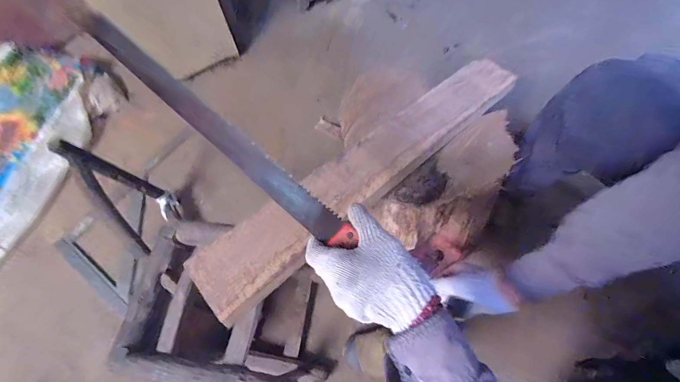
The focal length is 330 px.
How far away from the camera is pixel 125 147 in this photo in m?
1.300

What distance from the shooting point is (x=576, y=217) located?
0.436 meters

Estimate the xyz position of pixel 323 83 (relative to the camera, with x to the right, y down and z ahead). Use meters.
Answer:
(-0.080, -0.513, 1.564)

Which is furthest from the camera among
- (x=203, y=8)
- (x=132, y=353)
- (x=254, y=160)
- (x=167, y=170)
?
(x=203, y=8)

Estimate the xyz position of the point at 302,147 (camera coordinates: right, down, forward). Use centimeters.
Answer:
(-18.0, -21.1, 158.6)

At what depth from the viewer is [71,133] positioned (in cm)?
115.5

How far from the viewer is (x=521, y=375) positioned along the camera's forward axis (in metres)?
0.714

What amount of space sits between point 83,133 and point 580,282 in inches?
58.62

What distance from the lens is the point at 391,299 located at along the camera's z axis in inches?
12.51

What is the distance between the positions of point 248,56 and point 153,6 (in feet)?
1.212

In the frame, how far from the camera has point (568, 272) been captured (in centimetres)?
43.4

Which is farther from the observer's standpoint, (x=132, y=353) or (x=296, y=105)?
(x=296, y=105)

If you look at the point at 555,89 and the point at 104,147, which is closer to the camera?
the point at 104,147

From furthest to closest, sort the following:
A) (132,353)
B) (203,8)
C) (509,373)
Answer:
(203,8) > (509,373) > (132,353)

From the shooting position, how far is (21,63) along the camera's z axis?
4.138ft

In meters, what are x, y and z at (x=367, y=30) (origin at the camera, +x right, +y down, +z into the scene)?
(0.135, -0.778, 1.578)

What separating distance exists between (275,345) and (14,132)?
1166 millimetres

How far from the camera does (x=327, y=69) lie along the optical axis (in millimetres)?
1573

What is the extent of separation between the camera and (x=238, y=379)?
1.560ft

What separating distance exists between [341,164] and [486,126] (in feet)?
0.933

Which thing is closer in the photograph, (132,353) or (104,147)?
(132,353)

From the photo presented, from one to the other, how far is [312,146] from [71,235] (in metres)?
0.975

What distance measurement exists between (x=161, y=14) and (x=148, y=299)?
1010 mm
